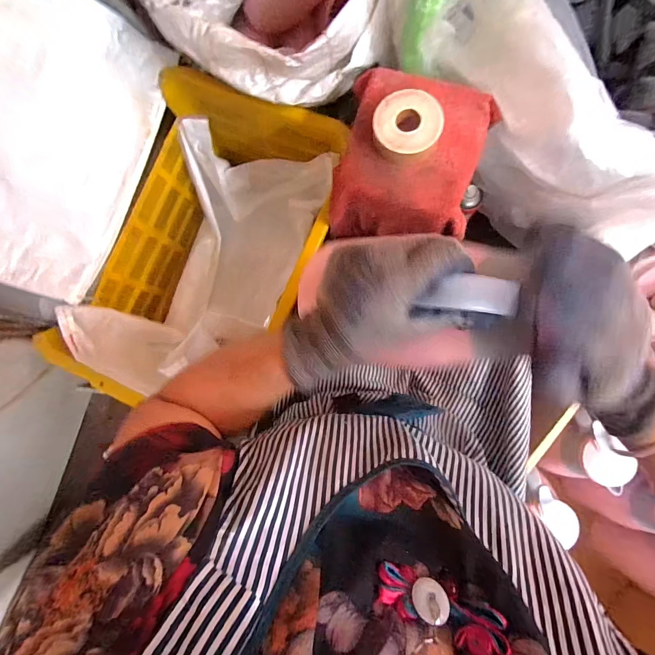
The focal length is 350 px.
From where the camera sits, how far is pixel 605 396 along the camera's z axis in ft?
0.81

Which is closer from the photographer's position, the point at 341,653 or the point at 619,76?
the point at 341,653

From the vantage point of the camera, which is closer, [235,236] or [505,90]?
[505,90]

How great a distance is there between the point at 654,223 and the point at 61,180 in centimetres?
101.4

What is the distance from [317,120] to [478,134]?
1.012 ft

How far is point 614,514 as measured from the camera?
714 mm

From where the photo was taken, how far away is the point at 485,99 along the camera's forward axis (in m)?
0.52

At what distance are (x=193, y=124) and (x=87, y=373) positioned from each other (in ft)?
1.85

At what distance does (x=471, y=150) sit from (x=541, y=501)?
58.9cm

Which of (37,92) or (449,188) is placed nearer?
(449,188)

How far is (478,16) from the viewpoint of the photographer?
21.49 inches

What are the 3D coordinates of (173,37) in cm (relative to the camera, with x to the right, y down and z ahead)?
(-26.2, -49.6, 59.1)

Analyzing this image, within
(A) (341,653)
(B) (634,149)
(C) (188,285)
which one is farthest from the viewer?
(C) (188,285)

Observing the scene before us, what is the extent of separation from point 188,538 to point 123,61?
35.47 inches

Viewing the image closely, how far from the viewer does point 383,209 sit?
552mm

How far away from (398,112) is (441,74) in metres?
0.17

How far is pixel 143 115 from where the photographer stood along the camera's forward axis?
0.70 meters

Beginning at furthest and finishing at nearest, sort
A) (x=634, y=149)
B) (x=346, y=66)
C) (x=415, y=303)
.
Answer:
(x=346, y=66) → (x=634, y=149) → (x=415, y=303)

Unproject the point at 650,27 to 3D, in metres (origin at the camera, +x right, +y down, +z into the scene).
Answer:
(0.546, -0.507, 0.584)

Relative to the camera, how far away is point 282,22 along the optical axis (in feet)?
2.47

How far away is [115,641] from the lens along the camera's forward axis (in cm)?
13.9

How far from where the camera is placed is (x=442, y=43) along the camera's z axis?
0.55 meters

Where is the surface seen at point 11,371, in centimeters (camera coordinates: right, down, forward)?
(-64.1, 9.0, 70.1)
